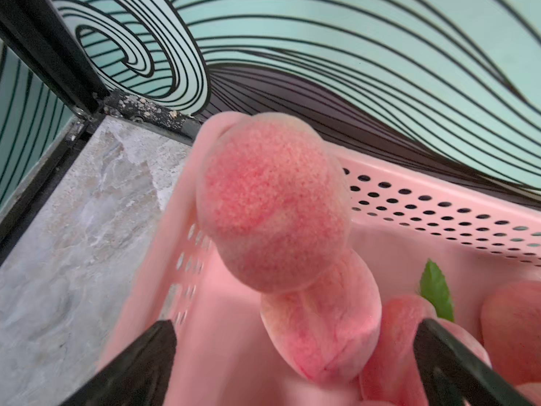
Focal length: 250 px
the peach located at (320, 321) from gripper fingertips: 4 cm
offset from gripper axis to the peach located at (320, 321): 1 cm right and 3 cm down
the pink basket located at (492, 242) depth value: 20 cm
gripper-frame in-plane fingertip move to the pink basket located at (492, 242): 16 cm right and 4 cm down
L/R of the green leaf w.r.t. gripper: right
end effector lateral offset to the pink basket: 16 cm right
